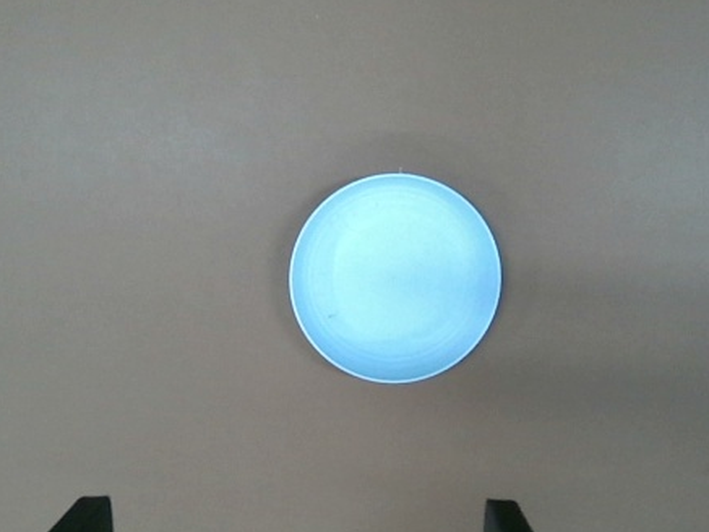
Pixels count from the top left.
Q1. How far do you reckon the blue plate located at (396, 278) is from pixel (623, 356) (inches)? Roughly is fine. Don't use digits.
A1. nine inches

Q2. How far do you reckon pixel (292, 4) is from pixel (627, 213) (inches)? Roughly is fine. Don't use digits.
A2. fifteen inches

Q3. How far do you reckon pixel (653, 195) is from pixel (286, 310) (inches)? Roughly is fine. Don't use digits.
A3. fifteen inches

Q4. How far do you reckon pixel (468, 386) is from pixel (438, 151) (inches)? Roughly is fine. Don't use digits.
A4. nine inches

